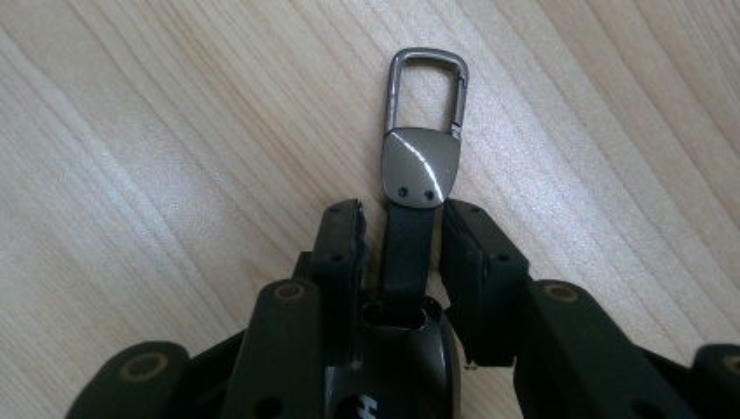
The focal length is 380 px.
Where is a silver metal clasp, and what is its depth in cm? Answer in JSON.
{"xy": [419, 149], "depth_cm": 8.5}
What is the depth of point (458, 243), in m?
0.081
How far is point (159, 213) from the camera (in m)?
0.109
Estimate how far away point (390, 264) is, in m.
0.084
